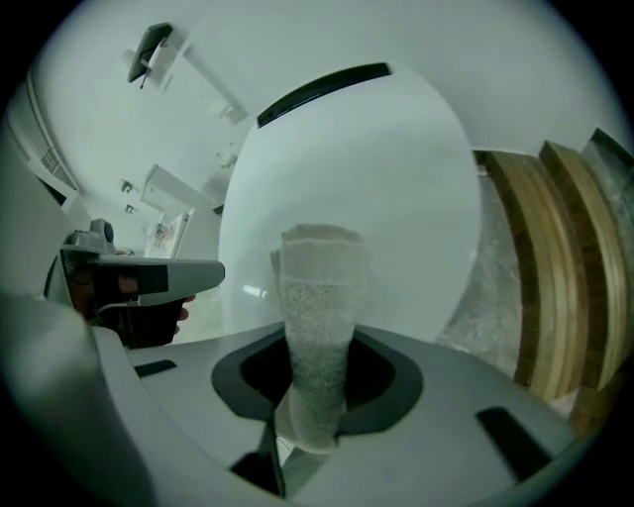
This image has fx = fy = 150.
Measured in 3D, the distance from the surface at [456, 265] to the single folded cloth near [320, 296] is 10.8 centimetres.
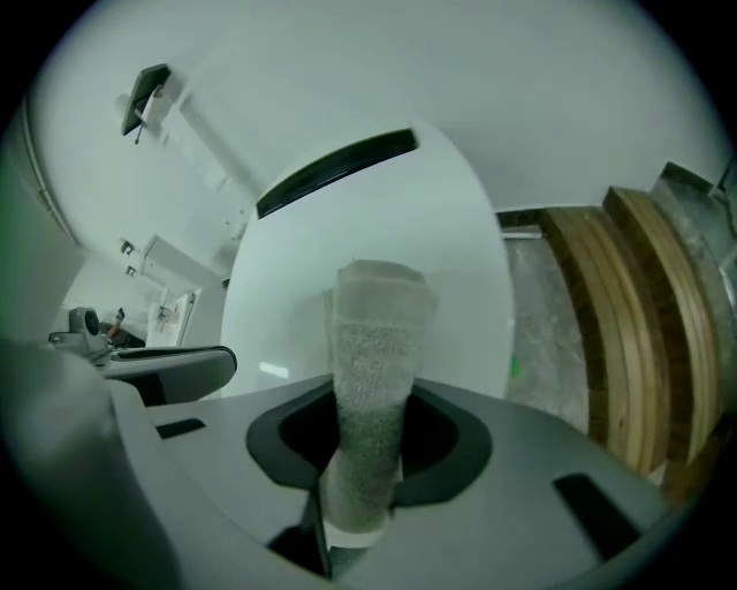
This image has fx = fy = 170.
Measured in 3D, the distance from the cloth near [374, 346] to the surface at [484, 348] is 8.6 centimetres.
